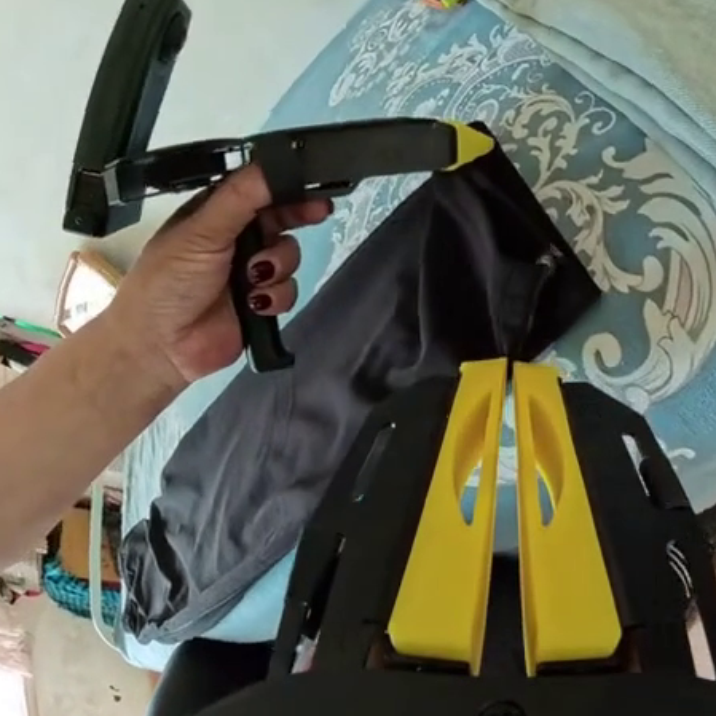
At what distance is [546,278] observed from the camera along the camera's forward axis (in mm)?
214

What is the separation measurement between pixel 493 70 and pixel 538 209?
0.604 ft

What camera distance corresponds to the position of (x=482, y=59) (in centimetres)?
34.7

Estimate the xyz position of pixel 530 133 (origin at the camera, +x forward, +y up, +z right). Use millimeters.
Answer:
(269, 157, 109)

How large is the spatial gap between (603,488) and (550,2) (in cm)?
28.7

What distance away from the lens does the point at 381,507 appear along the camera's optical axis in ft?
0.261

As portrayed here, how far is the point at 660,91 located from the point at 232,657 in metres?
0.728

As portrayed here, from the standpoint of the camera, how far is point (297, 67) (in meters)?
0.892

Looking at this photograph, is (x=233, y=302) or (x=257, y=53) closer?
(x=233, y=302)

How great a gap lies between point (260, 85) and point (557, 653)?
1.117 metres

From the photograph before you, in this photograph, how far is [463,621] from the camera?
0.059 meters

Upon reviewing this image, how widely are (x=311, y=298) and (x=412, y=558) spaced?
40.7 centimetres

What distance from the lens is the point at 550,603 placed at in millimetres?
57

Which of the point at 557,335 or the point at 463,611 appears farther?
the point at 557,335

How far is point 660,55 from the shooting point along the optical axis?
141mm

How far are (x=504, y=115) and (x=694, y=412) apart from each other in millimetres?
253

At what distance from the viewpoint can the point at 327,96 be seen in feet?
2.189

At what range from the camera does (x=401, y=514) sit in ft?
0.254

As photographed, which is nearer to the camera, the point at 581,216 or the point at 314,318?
the point at 581,216

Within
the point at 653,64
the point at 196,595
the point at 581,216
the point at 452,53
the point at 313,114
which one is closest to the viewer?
the point at 653,64

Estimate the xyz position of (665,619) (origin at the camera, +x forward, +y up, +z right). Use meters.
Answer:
(0.048, -0.040, 0.043)

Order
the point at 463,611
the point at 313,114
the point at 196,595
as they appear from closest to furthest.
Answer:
the point at 463,611
the point at 196,595
the point at 313,114

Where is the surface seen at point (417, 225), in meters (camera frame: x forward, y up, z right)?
(0.325, 0.098, 0.041)
